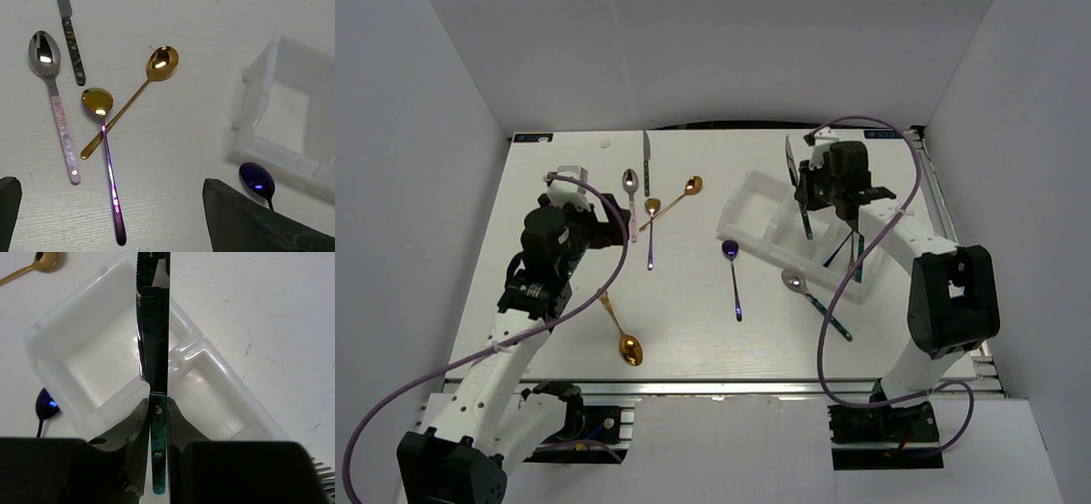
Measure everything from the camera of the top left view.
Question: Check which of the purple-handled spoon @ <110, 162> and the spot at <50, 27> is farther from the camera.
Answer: The spot at <50, 27>

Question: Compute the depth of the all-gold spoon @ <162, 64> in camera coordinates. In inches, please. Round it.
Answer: 19 inches

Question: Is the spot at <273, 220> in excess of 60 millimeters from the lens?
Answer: Yep

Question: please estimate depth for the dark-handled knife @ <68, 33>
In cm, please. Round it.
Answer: 47 centimeters

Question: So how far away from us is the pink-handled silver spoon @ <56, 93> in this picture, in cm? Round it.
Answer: 42 centimeters

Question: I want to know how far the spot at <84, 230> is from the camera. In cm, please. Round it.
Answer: 36 centimeters

